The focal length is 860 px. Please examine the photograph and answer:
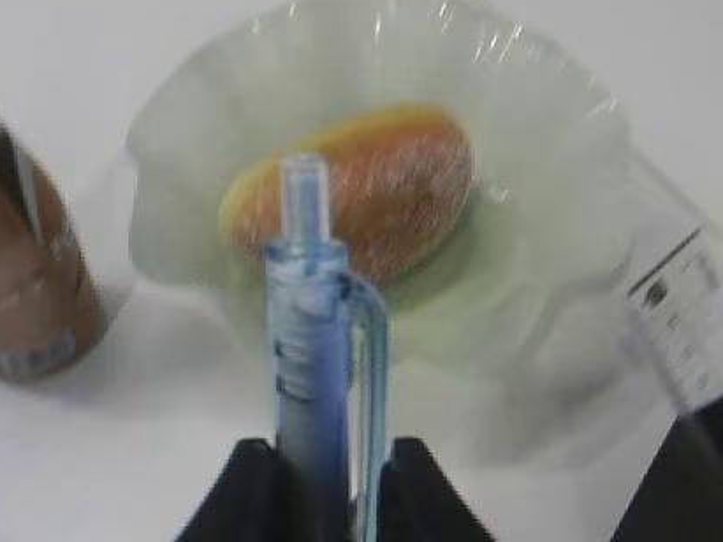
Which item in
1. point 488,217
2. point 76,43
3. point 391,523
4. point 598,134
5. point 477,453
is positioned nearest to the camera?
point 391,523

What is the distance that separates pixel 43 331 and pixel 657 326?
240 millimetres

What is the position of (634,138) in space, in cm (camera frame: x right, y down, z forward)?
(14.1, -6.9, 45.4)

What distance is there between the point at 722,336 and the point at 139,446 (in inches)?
8.92

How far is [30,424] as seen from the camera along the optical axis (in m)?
0.357

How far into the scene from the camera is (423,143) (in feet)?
1.198

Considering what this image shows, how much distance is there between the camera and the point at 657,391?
1.191 ft

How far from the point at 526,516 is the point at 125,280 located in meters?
0.209

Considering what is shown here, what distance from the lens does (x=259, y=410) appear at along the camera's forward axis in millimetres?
359

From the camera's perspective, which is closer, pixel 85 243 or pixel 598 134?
pixel 598 134

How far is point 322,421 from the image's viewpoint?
0.112 m

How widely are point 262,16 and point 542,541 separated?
10.80 inches

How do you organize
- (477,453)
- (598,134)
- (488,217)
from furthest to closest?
(488,217) > (598,134) > (477,453)

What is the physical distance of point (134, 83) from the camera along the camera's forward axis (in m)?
0.492

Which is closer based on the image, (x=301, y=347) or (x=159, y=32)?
(x=301, y=347)

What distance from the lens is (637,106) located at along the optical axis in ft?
1.537

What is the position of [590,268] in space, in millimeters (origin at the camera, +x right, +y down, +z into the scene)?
(90, -1, 343)

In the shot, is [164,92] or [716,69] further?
[716,69]

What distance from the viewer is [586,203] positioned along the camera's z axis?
373mm

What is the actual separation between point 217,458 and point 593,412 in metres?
0.155

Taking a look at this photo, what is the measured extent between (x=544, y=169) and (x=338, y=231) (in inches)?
4.43

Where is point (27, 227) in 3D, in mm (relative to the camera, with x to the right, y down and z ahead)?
(-123, -16, 314)

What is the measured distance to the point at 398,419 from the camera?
356mm
